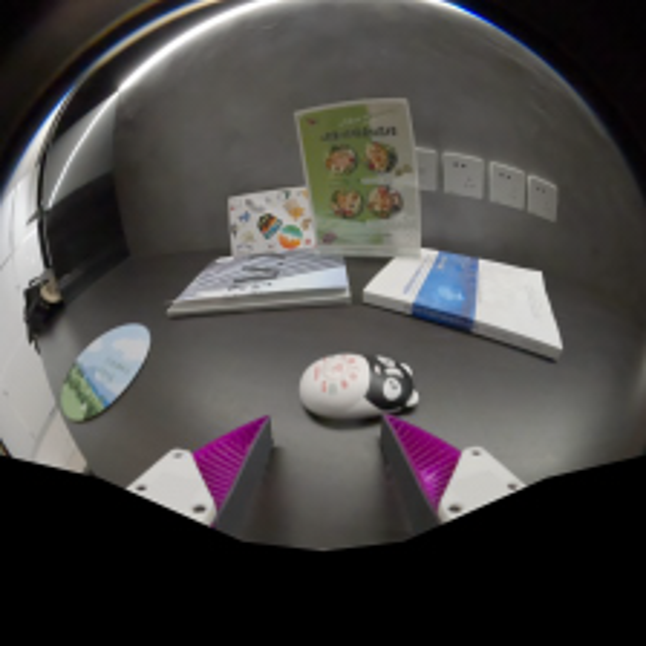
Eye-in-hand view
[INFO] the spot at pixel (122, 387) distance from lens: 23.5 cm
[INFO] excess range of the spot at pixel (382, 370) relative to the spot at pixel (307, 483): 5.1 cm
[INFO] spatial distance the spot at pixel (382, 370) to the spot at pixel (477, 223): 42.9 cm
